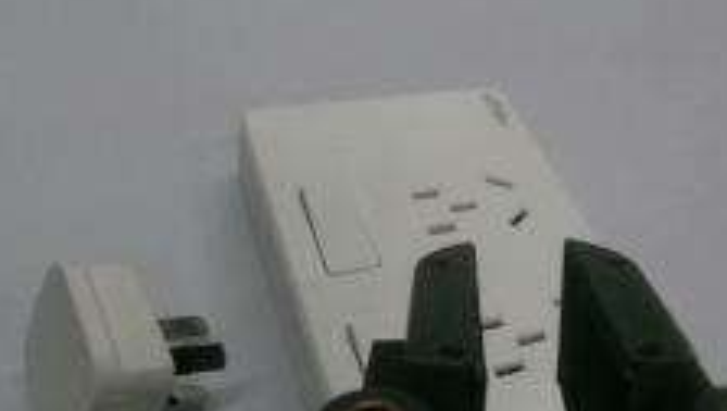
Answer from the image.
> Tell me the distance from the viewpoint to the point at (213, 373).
0.180m.
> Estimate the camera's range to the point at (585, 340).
The camera is 0.088m from the point at (585, 340).
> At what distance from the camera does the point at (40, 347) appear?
0.159m from the camera.
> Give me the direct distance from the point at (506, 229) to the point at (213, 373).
0.085m
